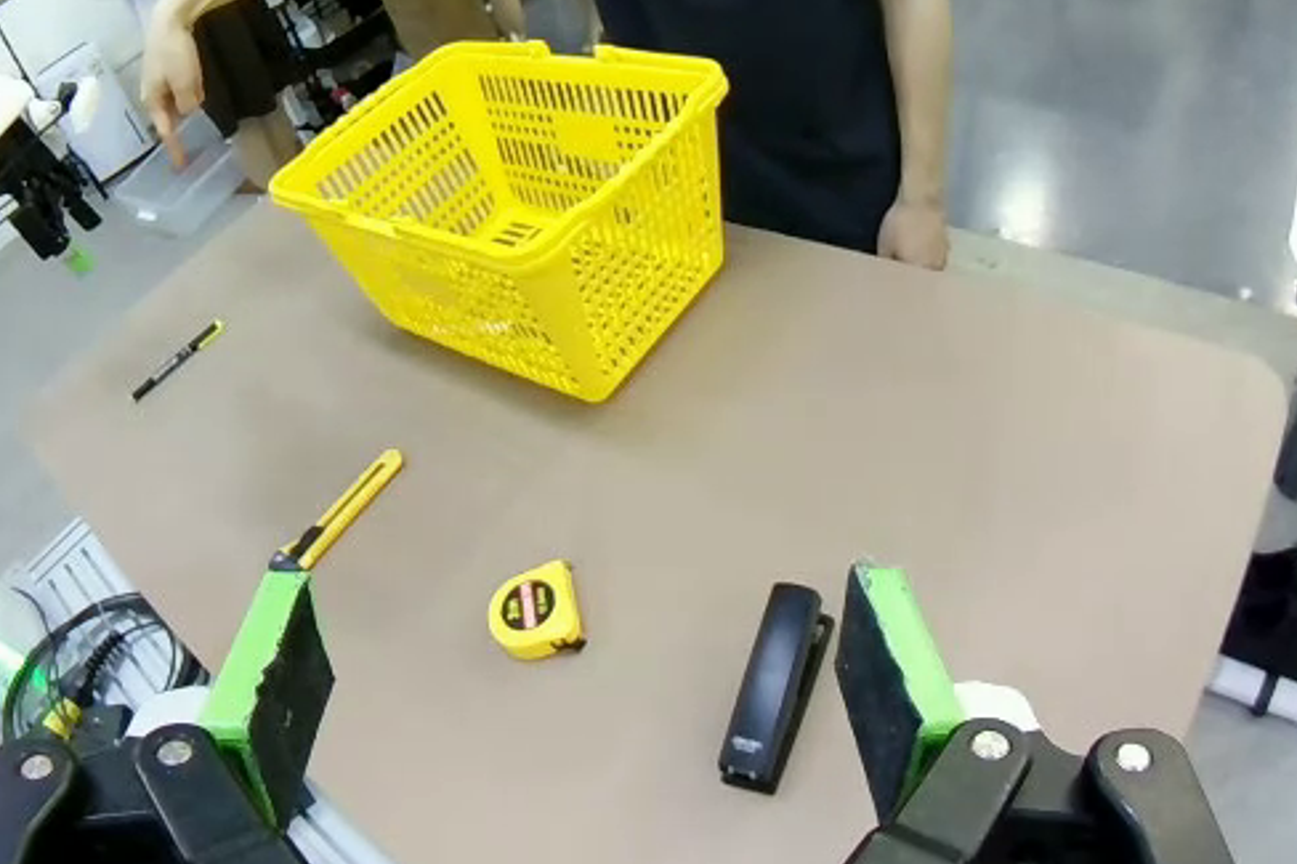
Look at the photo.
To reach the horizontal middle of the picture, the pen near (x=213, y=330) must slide right.
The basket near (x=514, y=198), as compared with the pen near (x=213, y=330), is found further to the right in the image.
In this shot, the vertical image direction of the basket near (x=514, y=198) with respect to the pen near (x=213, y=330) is up.
